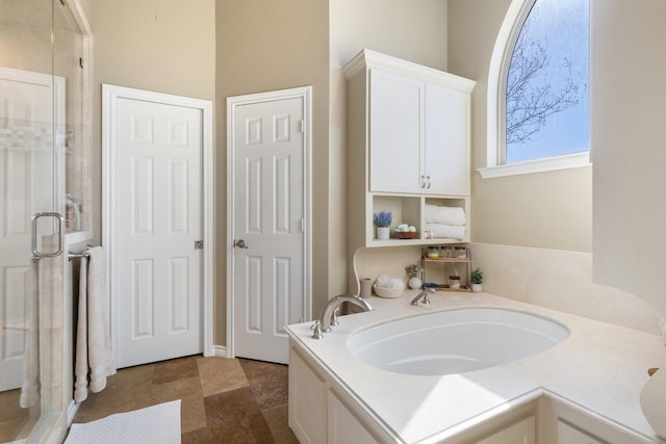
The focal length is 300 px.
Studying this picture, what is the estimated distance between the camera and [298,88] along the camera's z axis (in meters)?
2.32

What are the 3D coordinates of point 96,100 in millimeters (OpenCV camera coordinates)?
(-1739, -894, 2227)

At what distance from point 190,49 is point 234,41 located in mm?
368

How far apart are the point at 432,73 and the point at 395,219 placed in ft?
3.62

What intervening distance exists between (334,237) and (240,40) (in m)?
1.78

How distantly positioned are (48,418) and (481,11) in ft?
12.4

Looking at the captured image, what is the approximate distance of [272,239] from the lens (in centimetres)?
241

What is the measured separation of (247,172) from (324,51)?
1.09 meters

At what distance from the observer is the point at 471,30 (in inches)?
96.2

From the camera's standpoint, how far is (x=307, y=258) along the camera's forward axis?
232 cm

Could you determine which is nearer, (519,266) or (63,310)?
(63,310)

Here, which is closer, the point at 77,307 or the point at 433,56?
the point at 77,307

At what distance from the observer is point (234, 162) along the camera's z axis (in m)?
2.49

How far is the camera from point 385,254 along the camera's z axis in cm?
239

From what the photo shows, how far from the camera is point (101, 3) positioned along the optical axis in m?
2.24

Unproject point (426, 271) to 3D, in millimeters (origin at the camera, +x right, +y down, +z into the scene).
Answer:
(777, 417, 2529)

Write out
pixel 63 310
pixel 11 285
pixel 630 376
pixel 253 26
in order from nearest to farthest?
pixel 630 376 → pixel 11 285 → pixel 63 310 → pixel 253 26

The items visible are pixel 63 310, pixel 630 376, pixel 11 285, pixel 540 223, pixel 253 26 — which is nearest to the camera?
pixel 630 376

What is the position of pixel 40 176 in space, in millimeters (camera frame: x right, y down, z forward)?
(-1486, -232, 1538)

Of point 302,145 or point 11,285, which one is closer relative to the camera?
point 11,285

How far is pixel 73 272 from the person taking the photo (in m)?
1.86

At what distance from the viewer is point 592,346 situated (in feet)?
4.54

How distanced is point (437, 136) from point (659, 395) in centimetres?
185
